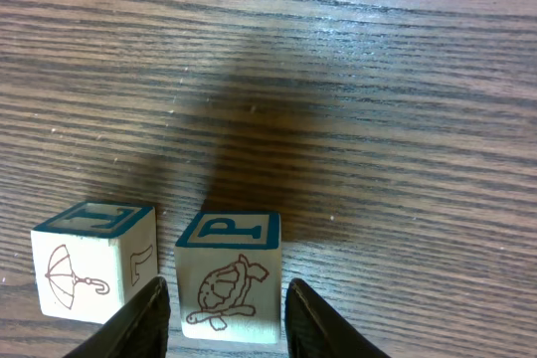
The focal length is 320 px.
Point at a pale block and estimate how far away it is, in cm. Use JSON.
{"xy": [94, 249], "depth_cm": 9.5}
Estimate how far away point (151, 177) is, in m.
0.118
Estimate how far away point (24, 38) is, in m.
0.114
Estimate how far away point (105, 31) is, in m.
0.108
